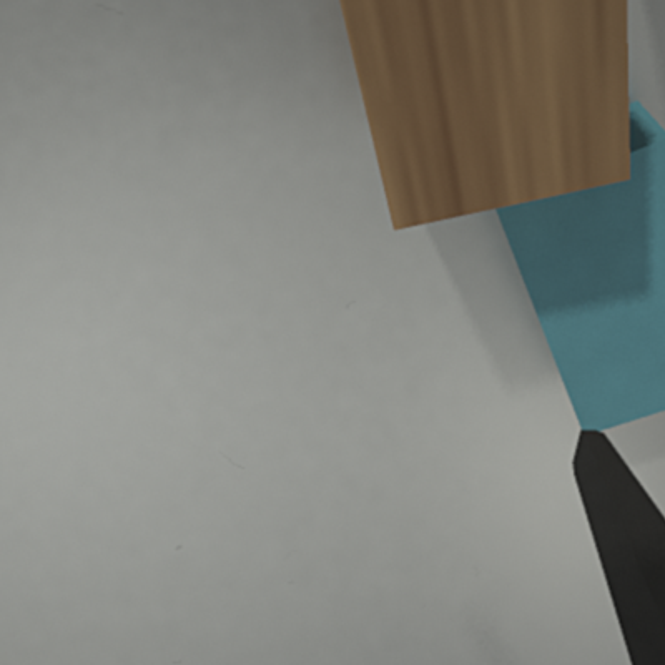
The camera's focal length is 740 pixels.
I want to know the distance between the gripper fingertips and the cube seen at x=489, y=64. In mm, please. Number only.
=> 89
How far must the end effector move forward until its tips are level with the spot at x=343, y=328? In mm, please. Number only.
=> 128
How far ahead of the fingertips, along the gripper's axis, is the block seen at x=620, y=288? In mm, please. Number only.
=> 103
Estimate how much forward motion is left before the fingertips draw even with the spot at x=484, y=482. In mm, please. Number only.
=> 129
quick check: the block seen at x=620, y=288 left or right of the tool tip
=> right
